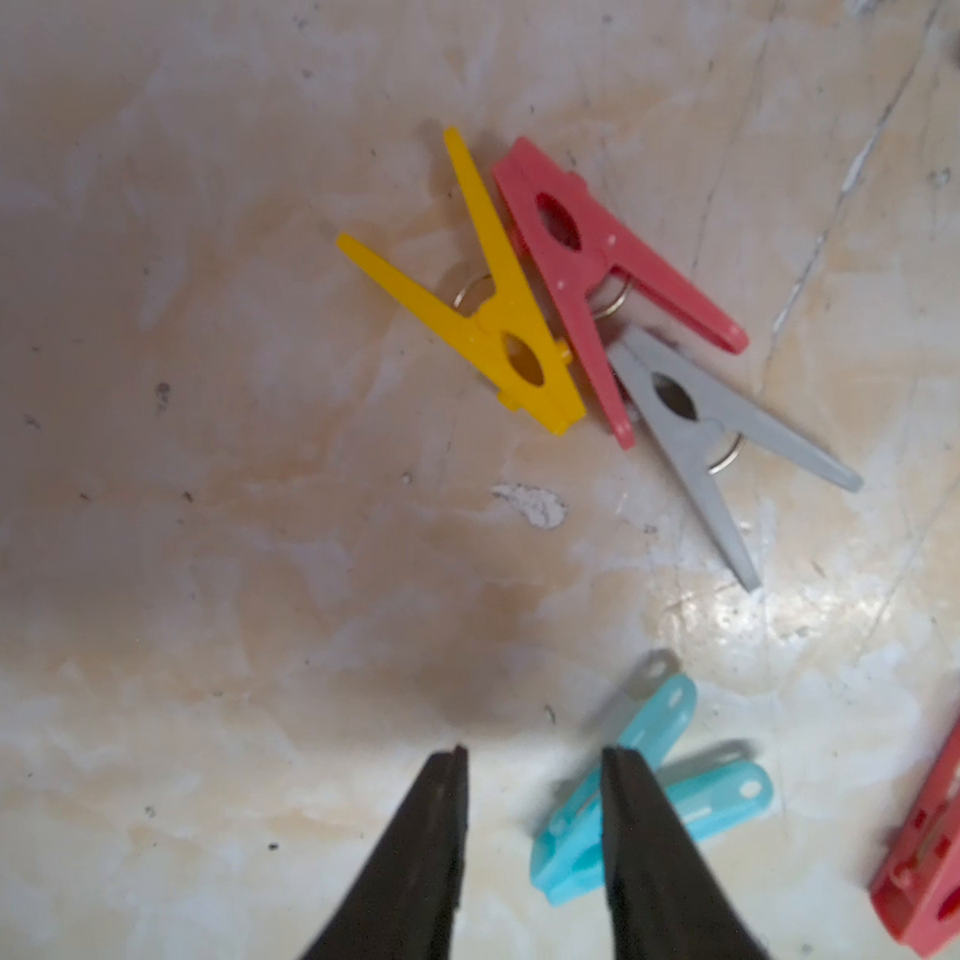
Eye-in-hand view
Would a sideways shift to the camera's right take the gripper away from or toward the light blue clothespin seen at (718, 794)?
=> toward
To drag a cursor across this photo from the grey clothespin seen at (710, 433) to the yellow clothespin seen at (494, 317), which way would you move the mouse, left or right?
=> left
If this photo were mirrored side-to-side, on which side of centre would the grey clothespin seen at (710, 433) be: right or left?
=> left
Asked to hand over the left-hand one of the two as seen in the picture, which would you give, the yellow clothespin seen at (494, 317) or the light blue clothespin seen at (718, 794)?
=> the yellow clothespin
